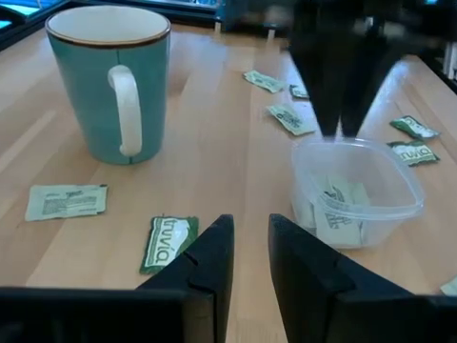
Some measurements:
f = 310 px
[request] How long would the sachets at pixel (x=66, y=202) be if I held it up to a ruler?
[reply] Approximately 63 mm.
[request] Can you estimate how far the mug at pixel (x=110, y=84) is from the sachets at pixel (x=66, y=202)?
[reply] 105 mm
